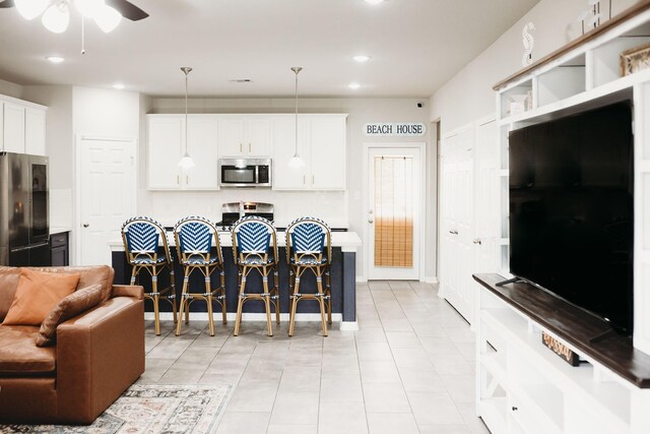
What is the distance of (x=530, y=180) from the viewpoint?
2926 millimetres

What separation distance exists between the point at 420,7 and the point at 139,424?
3337mm

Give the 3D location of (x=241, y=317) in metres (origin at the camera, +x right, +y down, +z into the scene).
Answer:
(-0.84, 1.00, 5.38)

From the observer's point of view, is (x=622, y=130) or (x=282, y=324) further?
(x=282, y=324)

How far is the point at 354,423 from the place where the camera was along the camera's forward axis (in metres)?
3.16

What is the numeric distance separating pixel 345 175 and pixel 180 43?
133 inches

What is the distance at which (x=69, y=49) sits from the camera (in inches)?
203

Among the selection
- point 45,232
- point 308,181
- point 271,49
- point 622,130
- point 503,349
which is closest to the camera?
point 622,130

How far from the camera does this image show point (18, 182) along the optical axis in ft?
18.7

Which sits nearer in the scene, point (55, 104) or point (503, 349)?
point (503, 349)

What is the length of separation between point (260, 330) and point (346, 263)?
1.06m

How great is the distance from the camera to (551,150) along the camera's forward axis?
2.62 metres

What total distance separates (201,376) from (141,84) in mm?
4329

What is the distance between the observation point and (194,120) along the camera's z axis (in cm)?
762

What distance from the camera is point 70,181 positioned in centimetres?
686

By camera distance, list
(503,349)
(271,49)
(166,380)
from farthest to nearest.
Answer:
(271,49) > (166,380) > (503,349)

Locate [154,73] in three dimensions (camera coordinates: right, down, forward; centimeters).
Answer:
(-196, -165, 621)

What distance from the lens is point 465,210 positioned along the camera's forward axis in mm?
5742

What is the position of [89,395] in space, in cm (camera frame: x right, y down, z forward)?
(-134, 102, 308)

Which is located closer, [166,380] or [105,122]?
[166,380]

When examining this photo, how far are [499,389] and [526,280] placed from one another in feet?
2.73

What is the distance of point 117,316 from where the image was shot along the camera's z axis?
346 centimetres

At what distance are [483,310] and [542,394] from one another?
2.46 feet
